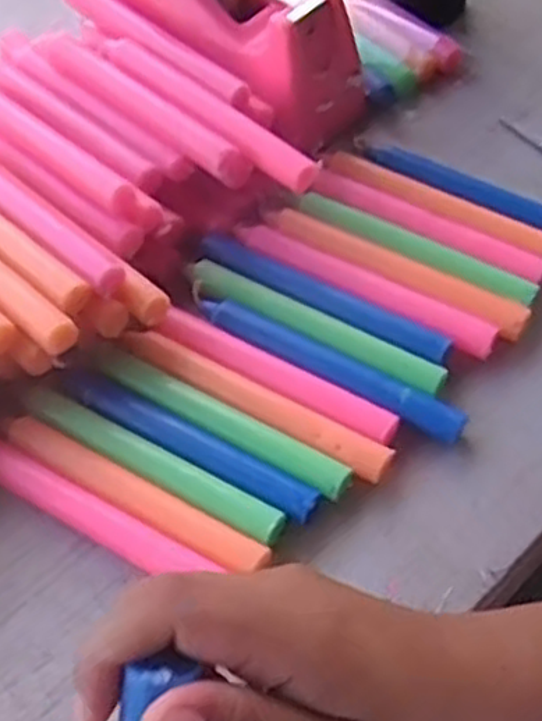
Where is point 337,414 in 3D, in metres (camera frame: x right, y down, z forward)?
(0.036, 0.029, 0.462)

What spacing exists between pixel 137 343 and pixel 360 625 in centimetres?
28.8

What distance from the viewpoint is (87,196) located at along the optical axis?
49.9 centimetres

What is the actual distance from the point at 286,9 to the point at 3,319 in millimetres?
244

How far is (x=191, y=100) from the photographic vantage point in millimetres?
526

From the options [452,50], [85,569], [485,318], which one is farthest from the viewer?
[452,50]

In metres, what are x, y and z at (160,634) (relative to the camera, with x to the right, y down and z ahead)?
(-0.028, 0.070, 0.220)

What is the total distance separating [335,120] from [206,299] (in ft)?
0.518

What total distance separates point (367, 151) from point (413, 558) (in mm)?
270

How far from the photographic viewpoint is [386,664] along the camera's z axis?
0.229 metres

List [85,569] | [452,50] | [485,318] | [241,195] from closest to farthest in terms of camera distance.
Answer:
[85,569], [485,318], [241,195], [452,50]

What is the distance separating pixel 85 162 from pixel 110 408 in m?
0.138

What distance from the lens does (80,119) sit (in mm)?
548

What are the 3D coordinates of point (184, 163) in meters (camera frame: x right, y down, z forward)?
(-0.048, -0.111, 0.523)

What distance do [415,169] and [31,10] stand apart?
31.4cm

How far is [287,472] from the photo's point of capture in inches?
17.44

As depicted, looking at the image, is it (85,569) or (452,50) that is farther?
(452,50)

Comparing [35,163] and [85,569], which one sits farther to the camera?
[35,163]

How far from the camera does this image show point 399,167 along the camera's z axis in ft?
1.817

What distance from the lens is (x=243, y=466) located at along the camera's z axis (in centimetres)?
44.6

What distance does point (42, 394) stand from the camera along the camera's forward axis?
476 mm

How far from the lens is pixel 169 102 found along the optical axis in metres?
0.530

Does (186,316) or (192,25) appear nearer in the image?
(186,316)
